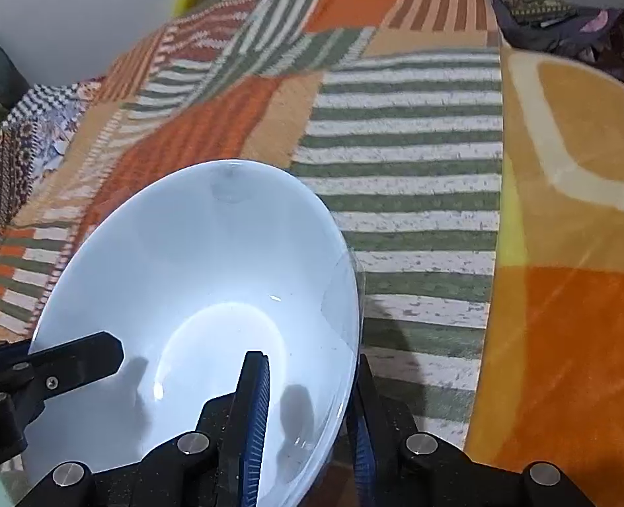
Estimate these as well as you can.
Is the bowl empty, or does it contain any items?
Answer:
Empty of items
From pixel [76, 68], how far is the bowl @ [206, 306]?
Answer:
168.3 centimetres
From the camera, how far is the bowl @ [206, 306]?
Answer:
17.3 centimetres
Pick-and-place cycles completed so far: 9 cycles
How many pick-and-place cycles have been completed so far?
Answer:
A total of 9 cycles have been completed so far.
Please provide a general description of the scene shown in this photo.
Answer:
A white bowl is seen close to the camera, with black gripper fingers around it. Beneath and behind it lies a patchwork fabric with striped sections in green, white, orange and brown. A smoother yellow and orange fabric lies along the right side.
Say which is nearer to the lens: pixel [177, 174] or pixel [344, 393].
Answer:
pixel [344, 393]
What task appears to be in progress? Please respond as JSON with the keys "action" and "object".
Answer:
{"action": "gripping", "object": "white bowl"}
